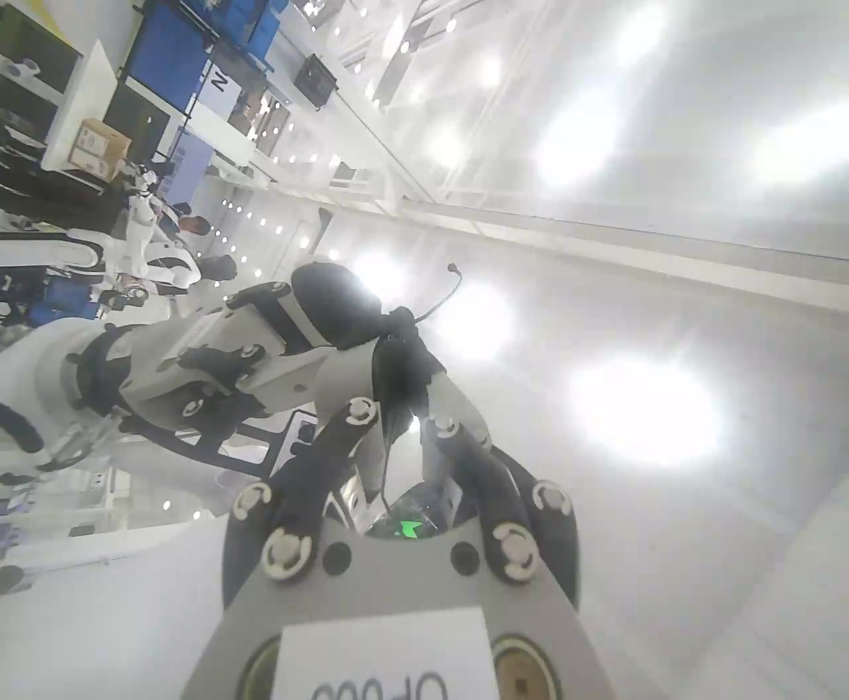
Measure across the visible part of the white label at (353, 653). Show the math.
Real span: about 3.9 cm
Opposite edges: (279, 653), (491, 653)
Apparent span = 491 - 279 = 212 px
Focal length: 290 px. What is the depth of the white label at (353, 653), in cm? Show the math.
Depth = focal length * real span / apparent span = 290 * 3.9 / 212 = 5.3 cm
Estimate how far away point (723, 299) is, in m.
1.78
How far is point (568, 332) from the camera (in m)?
2.27
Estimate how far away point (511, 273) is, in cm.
282.6
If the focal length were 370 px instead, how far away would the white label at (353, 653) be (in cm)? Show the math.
Depth = focal length * real span / apparent span = 370 * 3.9 / 212 = 6.8 cm
